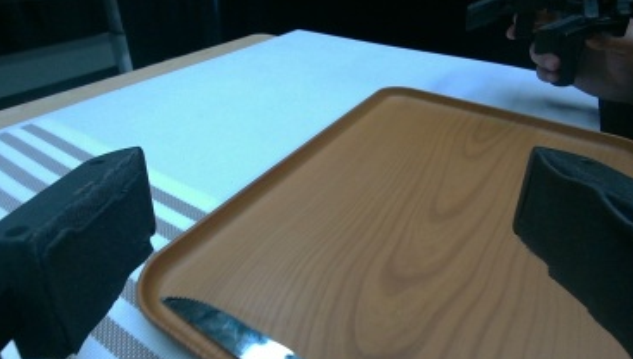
### Depth reading at the knife blade?
181 mm

### Give me the range from the camera to the spot at <285, 100>.
442 mm

